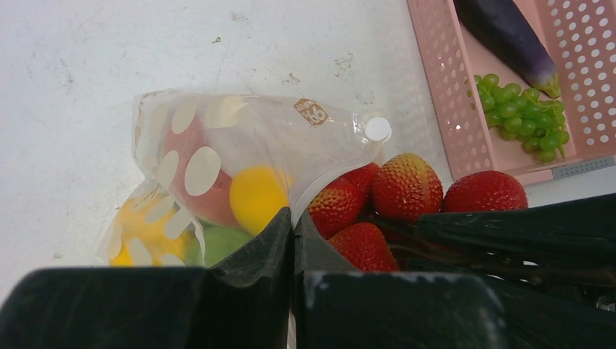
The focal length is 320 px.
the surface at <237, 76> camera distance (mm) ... 361
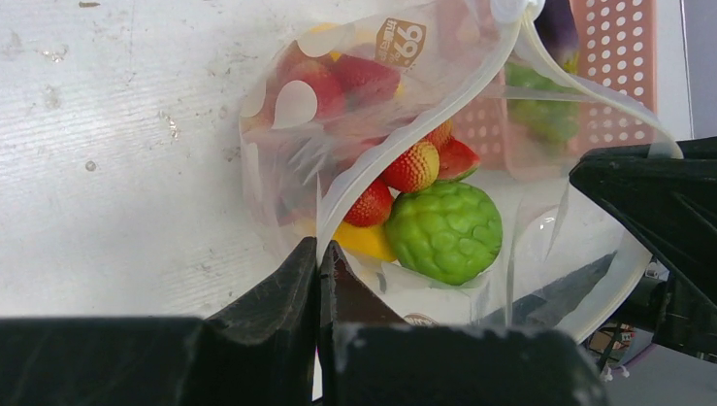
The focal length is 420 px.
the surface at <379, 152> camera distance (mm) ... 139
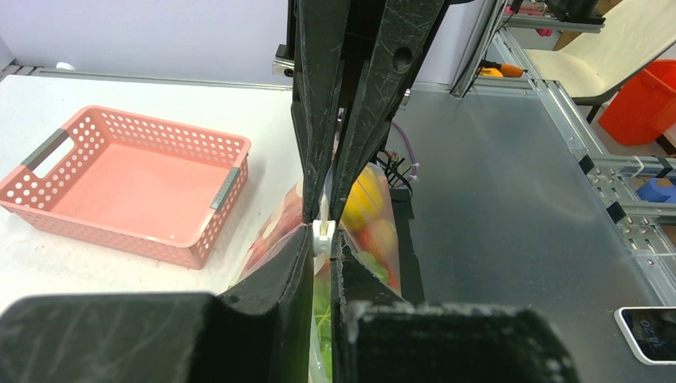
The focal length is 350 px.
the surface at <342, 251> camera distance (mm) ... 112
